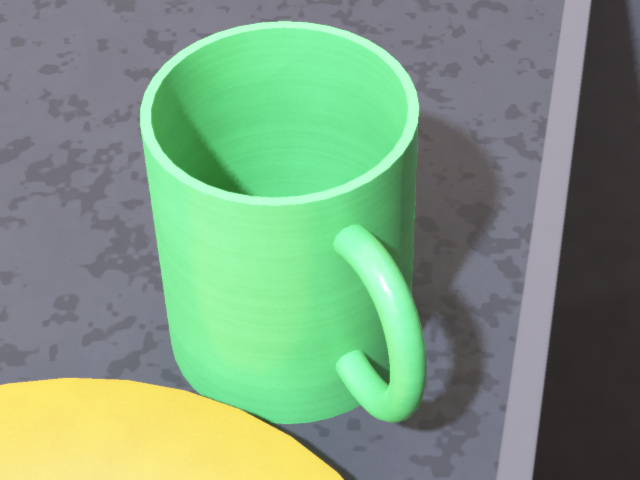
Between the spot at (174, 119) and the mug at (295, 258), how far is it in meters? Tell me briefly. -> The 3D distance between the mug at (295, 258) and the spot at (174, 119) comes to 0.066 m.
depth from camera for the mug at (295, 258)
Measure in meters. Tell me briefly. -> The mug at (295, 258) is at a depth of 0.404 m.
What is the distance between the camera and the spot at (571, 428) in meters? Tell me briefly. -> In this image, the depth of the spot at (571, 428) is roughly 0.382 m.
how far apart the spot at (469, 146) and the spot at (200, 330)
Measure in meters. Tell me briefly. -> Straight-line distance, the spot at (469, 146) to the spot at (200, 330): 0.151 m.
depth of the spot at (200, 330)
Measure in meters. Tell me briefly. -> In this image, the depth of the spot at (200, 330) is roughly 0.439 m.
